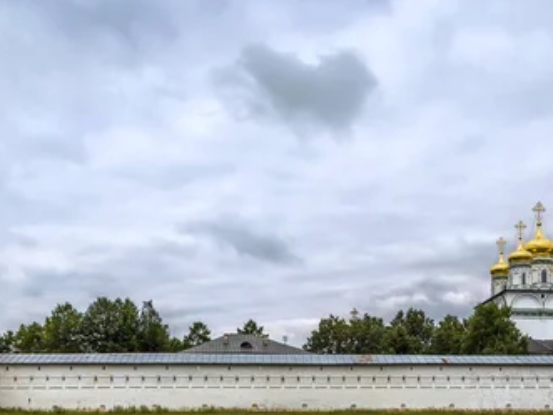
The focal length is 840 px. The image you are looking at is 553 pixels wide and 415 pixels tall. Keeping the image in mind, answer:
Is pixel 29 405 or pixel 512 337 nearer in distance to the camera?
pixel 29 405

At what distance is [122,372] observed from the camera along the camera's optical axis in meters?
38.1

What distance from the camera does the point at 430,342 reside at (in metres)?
65.1

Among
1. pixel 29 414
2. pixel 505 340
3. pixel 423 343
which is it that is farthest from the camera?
pixel 423 343

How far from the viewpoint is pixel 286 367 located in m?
38.7

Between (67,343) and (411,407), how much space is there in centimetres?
2525

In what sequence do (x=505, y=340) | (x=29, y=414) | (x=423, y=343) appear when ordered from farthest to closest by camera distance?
1. (x=423, y=343)
2. (x=505, y=340)
3. (x=29, y=414)

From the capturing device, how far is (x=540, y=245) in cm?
6687

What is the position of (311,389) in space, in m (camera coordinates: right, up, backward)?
(1.63, -8.35, -38.60)

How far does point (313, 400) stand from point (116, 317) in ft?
68.2

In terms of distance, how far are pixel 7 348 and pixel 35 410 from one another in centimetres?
2389

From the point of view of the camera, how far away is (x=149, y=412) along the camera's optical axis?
120 feet

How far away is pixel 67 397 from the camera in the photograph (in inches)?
1481

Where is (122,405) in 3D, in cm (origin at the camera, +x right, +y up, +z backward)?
(-679, -879, -3768)

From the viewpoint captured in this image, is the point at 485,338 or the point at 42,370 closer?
the point at 42,370

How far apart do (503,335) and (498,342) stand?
2.87 ft

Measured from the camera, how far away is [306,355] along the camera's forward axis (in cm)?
4063

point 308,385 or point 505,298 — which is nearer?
point 308,385

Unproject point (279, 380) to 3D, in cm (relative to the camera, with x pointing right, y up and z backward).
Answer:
(17, -793, -3851)

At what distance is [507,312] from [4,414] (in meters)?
30.6

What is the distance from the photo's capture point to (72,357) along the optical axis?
126 feet

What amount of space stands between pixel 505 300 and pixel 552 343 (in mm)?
6190

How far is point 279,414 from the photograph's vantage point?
3552cm
